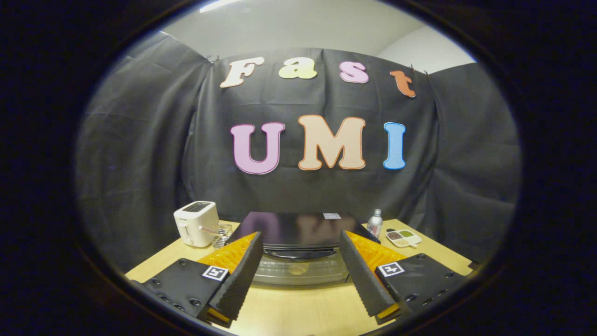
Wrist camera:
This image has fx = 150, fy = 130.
Let me know the depth of pixel (x=285, y=239). Answer in a sentence.
Answer: That's 0.303 metres.
Is the toaster oven near (x=298, y=236) in front of pixel (x=248, y=270), as seen from the camera?
Answer: no
Estimate depth: pixel (x=204, y=168). Answer in a sentence.
Answer: That's 0.791 metres.
More than 0.059 metres between the camera and pixel (x=243, y=244)?
Answer: yes
Which one is less deep in the scene, pixel (x=306, y=283) or pixel (x=349, y=253)? Answer in a sentence.
Answer: The nearer one is pixel (x=349, y=253).
